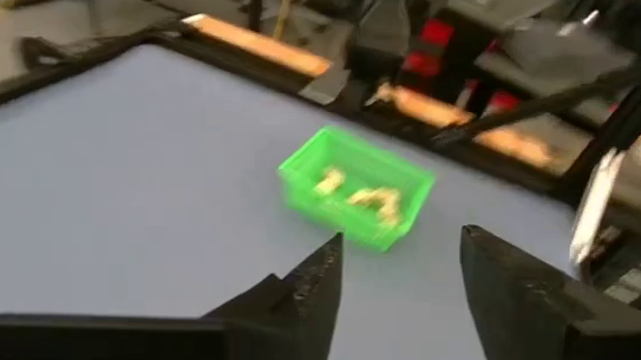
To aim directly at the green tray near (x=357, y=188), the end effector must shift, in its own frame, down.
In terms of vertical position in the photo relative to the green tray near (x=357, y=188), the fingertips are further down.
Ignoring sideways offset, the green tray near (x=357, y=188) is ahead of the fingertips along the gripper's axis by 14.5 in.
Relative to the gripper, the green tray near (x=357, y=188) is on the left.
